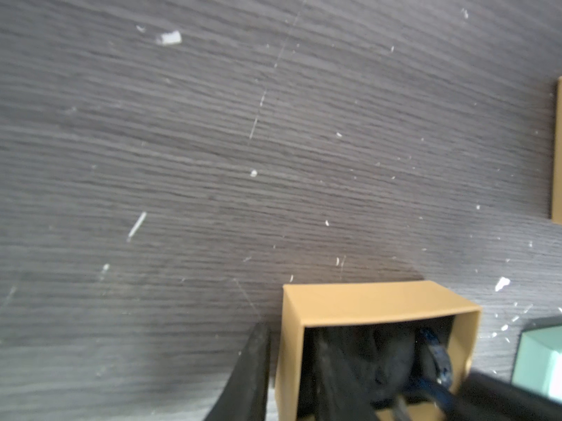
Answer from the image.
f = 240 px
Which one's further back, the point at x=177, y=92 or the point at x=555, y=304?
The point at x=555, y=304.
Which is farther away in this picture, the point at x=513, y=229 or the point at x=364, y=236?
The point at x=513, y=229.
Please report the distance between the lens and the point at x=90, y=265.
Roughly 7.8 centimeters.
